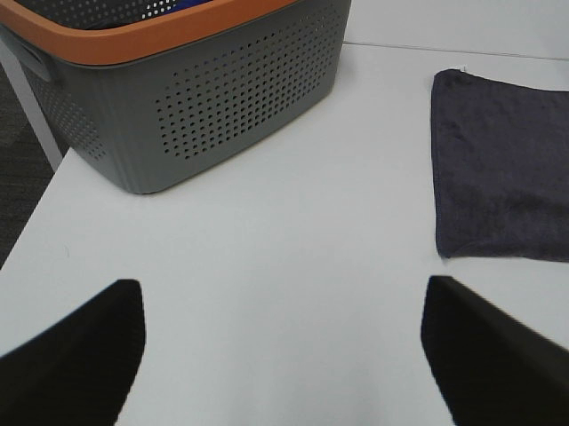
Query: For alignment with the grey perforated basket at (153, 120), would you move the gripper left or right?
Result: left
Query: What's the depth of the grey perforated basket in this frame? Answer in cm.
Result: around 40.0 cm
